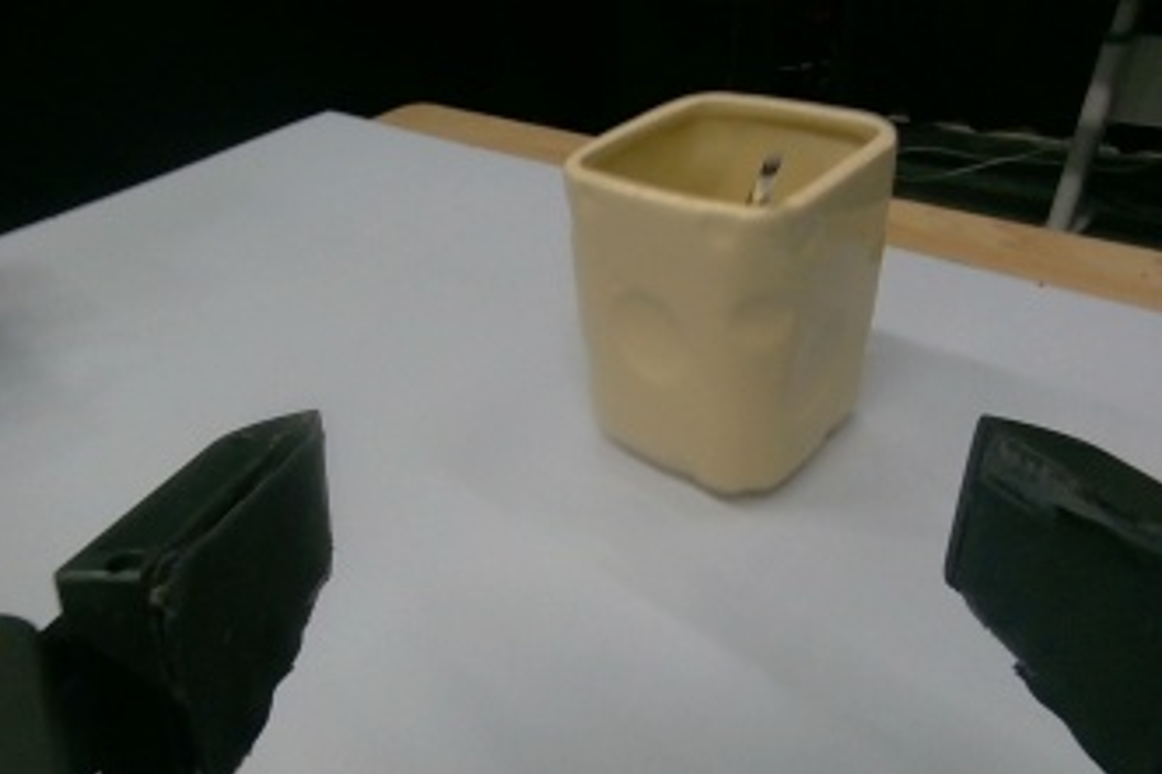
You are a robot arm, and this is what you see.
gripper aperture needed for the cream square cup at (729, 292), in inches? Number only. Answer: 3.9
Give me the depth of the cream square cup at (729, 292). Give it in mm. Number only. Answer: 210
